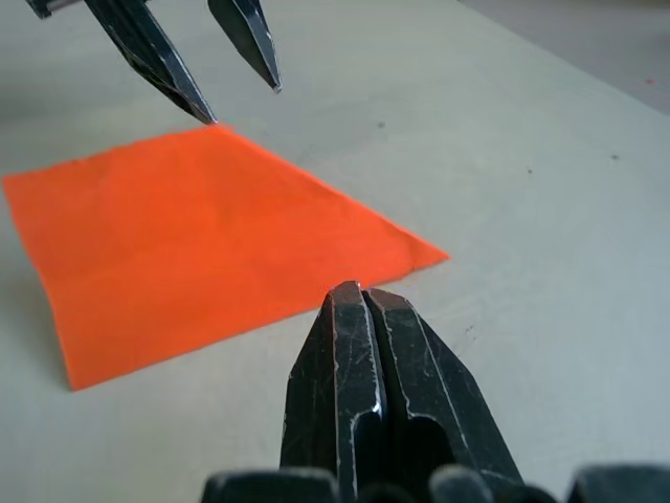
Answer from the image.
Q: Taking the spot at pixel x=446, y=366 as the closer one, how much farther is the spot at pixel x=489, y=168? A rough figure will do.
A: 15cm
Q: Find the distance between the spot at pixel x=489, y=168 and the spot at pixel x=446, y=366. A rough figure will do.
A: 17cm
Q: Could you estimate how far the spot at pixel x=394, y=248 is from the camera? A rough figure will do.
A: 18cm
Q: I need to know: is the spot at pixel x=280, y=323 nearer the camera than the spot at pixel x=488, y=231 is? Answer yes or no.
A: Yes
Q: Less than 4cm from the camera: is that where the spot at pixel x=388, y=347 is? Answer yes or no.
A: No
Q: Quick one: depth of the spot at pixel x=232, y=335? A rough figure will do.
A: 15cm
